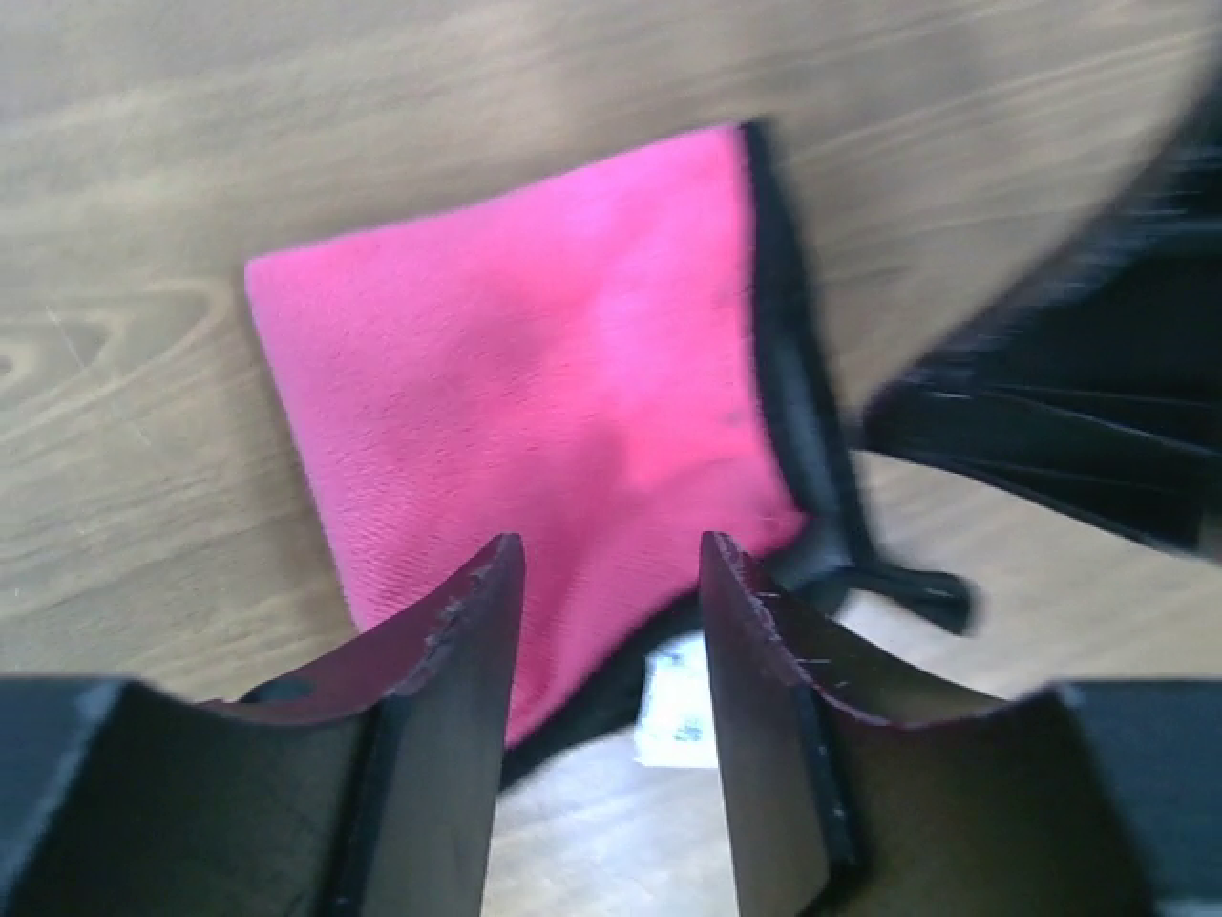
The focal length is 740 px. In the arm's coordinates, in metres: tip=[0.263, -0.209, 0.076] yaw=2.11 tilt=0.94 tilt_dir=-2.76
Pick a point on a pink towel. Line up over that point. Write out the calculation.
Pink towel: pixel (524, 362)
Where the gripper would land: (565, 527)
Gap right in the picture ≈ -0.011 m
Gap up in the picture ≈ 0.047 m
Picture right, in the arm's axes = (cos(yaw), sin(yaw)) = (cos(2.11), sin(2.11)) = (-0.513, 0.858)
Picture up, in the arm's axes = (-sin(yaw), cos(yaw)) = (-0.858, -0.513)
Move = gap right × picture right + gap up × picture up = -0.011 × (-0.513, 0.858) + 0.047 × (-0.858, -0.513) = (-0.035, -0.034) m
New position = tip + move = (0.263, -0.209) + (-0.035, -0.034) = (0.228, -0.243) m
Distance to move = √((-0.035)² + (-0.034)²) = 0.049 m
Lined up before the move (within 0.02 m)? 0.049 ≥ 0.02, so no
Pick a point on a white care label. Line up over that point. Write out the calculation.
White care label: pixel (676, 736)
Where the gripper would land: (565, 527)
Gap right in the picture ≈ 0.031 m
Gap up in the picture ≈ -0.059 m
Picture right, in the arm's axes = (cos(yaw), sin(yaw)) = (cos(2.11), sin(2.11)) = (-0.513, 0.858)
Picture up, in the arm's axes = (-sin(yaw), cos(yaw)) = (-0.858, -0.513)
Move = gap right × picture right + gap up × picture up = 0.031 × (-0.513, 0.858) + (-0.059) × (-0.858, -0.513) = (0.035, 0.057) m
New position = tip + move = (0.263, -0.209) + (0.035, 0.057) = (0.298, -0.152) m
Distance to move = √(0.035² + 0.057²) = 0.067 m
Lined up before the move (within 0.02 m)? 0.067 ≥ 0.02, so no
